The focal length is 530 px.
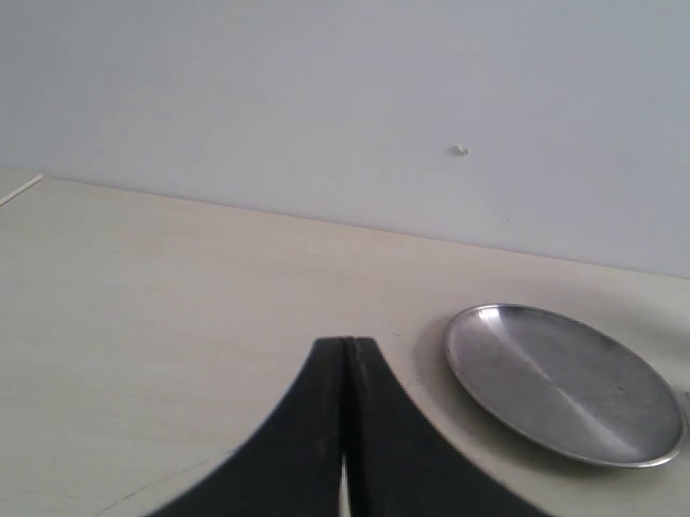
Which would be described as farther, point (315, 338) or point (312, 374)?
point (315, 338)

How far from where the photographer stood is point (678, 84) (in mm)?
608

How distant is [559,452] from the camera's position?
0.381 m

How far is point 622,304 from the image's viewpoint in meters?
0.633

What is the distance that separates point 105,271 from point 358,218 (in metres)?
0.315

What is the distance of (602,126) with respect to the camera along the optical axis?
63.3 centimetres

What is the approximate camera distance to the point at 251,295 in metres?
0.517

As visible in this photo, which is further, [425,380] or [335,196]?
[335,196]

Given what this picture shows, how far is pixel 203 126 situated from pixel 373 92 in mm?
210

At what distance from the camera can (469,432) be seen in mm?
405

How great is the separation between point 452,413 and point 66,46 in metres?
0.564

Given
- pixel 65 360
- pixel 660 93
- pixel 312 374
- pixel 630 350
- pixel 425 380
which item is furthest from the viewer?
pixel 660 93

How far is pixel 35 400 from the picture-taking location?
36.4cm

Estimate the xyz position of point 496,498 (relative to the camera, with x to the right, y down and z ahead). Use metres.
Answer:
(0.018, 0.031, 0.062)

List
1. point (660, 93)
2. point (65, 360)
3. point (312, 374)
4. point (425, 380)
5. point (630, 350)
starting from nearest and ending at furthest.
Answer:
point (312, 374) → point (65, 360) → point (425, 380) → point (630, 350) → point (660, 93)

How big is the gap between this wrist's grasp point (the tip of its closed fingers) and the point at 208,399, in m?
0.303

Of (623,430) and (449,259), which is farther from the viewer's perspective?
(449,259)

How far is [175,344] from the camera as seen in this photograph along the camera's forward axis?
0.437 meters

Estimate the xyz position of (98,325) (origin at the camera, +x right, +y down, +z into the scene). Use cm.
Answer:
(-20.2, 7.6, 44.2)

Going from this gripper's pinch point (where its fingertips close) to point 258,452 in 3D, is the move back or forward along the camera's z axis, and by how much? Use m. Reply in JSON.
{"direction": "back", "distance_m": 0.048}

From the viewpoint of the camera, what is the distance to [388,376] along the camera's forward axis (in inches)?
3.83

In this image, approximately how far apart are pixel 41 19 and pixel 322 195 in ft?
1.218

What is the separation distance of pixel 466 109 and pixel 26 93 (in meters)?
0.519

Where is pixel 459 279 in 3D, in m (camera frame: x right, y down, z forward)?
(0.136, 0.053, 0.621)

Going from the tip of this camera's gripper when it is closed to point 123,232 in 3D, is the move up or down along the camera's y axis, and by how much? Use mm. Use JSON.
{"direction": "up", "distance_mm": 34}

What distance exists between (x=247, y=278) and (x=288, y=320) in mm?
78

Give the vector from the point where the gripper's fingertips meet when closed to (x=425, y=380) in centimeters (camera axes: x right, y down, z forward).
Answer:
(6.8, 9.2, 32.9)
